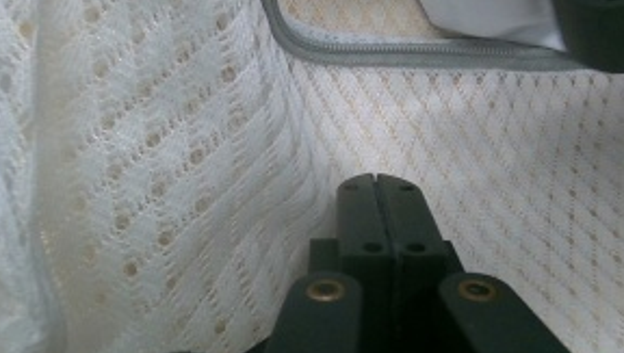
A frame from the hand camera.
Which one is deeper in the image, pixel (622,33) or pixel (477,176)?
Pixel (477,176).
Which is the far one, pixel (423,180) or pixel (497,295)?
Pixel (423,180).
Estimate how far from the lens pixel (120,200) is. A rough figure will do. Don't use digits.
Ten centimetres.
Determine whether pixel (185,243) is positioned at a distance of less than 5 centimetres from the camera. True or false?
False.
Give the depth of pixel (321,50) relative to the camera. A rough figure will do. Don't use digits.
Twelve centimetres.
What is the true 3D distance from pixel (622,33) to pixel (321,50)? A rough figure will do. Don't use digits.
Six centimetres.
